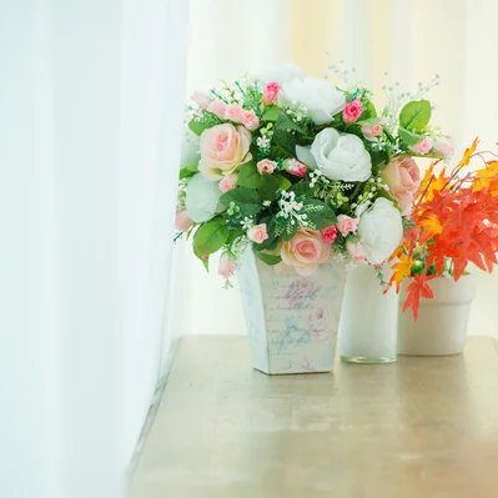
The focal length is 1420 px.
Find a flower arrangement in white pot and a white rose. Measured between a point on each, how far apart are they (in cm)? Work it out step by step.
Flower arrangement in white pot: pixel (291, 202), depth ≈ 144.2 cm
White rose: pixel (337, 156), depth ≈ 143.9 cm
Difference across the image ≈ 6.6 cm
Depth difference = 144.2 - 143.9 = 0.3 cm
Total distance = √(difference across the image² + depth difference²) = √(6.6² + 0.3²) = 6.6 cm
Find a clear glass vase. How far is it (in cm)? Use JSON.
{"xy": [368, 318], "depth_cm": 161.6}
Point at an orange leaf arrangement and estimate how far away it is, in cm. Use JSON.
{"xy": [477, 215], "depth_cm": 148.8}
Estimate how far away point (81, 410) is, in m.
1.45
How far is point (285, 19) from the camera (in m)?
1.86
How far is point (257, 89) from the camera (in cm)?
151.0
